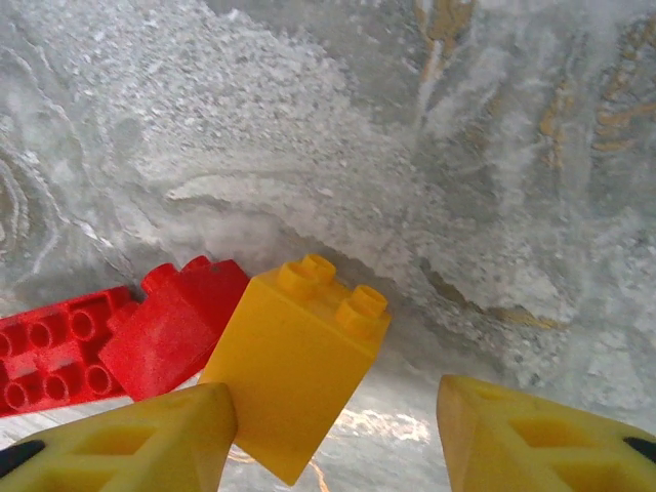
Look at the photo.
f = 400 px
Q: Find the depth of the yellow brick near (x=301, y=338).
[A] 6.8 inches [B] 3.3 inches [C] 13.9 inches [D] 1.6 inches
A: B
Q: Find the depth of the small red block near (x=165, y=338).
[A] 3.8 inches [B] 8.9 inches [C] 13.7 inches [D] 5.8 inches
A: A
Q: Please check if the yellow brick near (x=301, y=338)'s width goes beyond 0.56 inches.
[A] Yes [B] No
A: A
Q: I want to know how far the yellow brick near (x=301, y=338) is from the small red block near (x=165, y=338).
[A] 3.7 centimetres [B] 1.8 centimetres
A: A
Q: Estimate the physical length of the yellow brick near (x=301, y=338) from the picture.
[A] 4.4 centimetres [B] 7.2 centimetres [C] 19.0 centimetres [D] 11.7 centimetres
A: A
